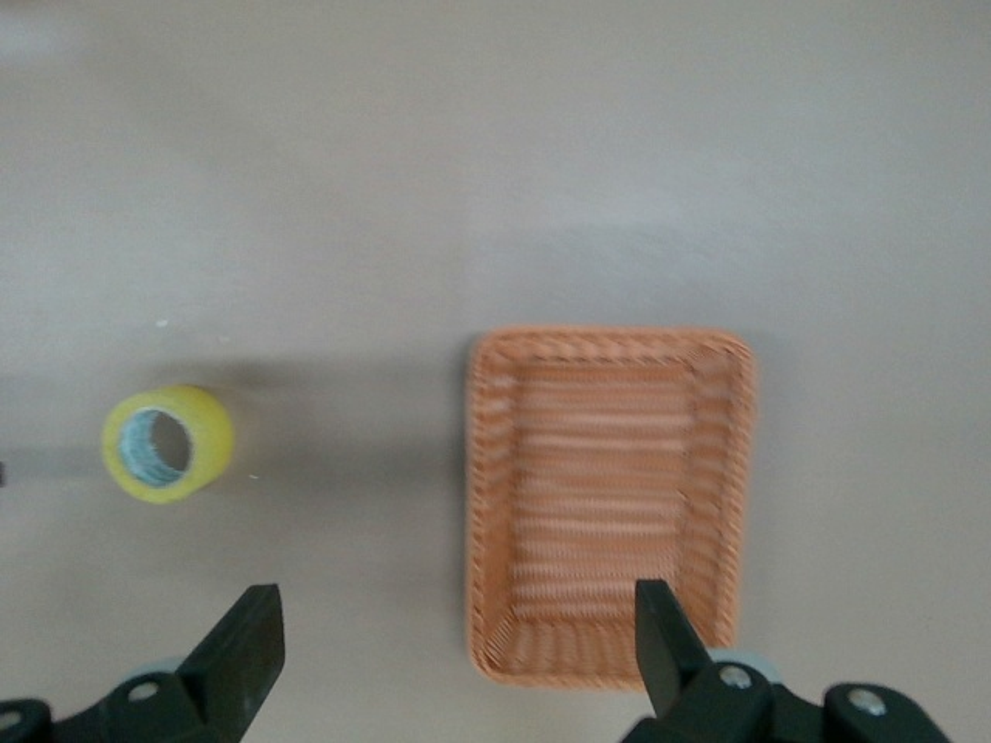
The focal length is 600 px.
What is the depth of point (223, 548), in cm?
63.3
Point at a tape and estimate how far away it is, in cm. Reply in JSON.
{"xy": [135, 460], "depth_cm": 59.4}
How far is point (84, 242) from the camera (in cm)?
59.8
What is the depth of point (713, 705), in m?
0.097
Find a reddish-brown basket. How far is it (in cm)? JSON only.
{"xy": [610, 432], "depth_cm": 58.1}
